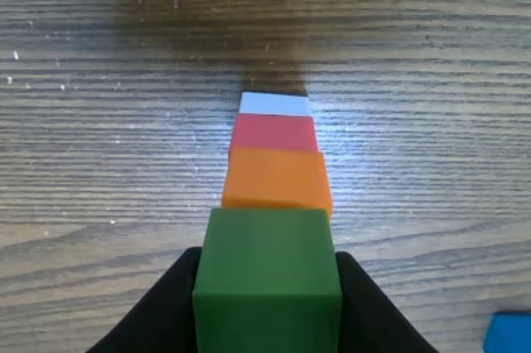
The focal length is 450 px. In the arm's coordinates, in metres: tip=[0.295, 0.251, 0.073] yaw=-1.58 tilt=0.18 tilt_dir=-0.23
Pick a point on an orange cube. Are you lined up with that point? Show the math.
Orange cube: pixel (277, 179)
Going straight down, the gripper lands at: (270, 268)
Offset right in the picture ≈ 0.002 m
Offset up in the picture ≈ 0.007 m
Picture right, in the arm's axes = (cos(yaw), sin(yaw)) = (cos(-1.58), sin(-1.58)) = (-0.009, -1.000)
Picture up, in the arm's axes = (-sin(yaw), cos(yaw)) = (1.000, -0.009)
Move = offset right × picture right + offset up × picture up = 0.002 × (-0.009, -1.000) + 0.007 × (1.000, -0.009) = (0.007, -0.002) m
Goal = tip + move = (0.295, 0.251) + (0.007, -0.002) = (0.302, 0.249) m
Distance to move = √(0.007² + (-0.002)²) = 0.007 m
Lined up (within 0.02 m)? 0.007 < 0.02, so yes
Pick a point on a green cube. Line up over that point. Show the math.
Green cube: pixel (265, 296)
Going straight down, the gripper lands at: (270, 268)
Offset right in the picture ≈ 0.000 m
Offset up in the picture ≈ 0.007 m, ignoring height (the point only appears below the landing spot because of the viewpoint)
Picture right, in the arm's axes = (cos(yaw), sin(yaw)) = (cos(-1.58), sin(-1.58)) = (-0.009, -1.000)
Picture up, in the arm's axes = (-sin(yaw), cos(yaw)) = (1.000, -0.009)
Move = offset right × picture right + offset up × picture up = 0.000 × (-0.009, -1.000) + 0.007 × (1.000, -0.009) = (0.007, 0.000) m
Goal = tip + move = (0.295, 0.251) + (0.007, 0.000) = (0.302, 0.251) m
Distance to move = √(0.007² + 0.000²) = 0.007 m
Lined up before the move (within 0.02 m)? 0.007 < 0.02, so yes
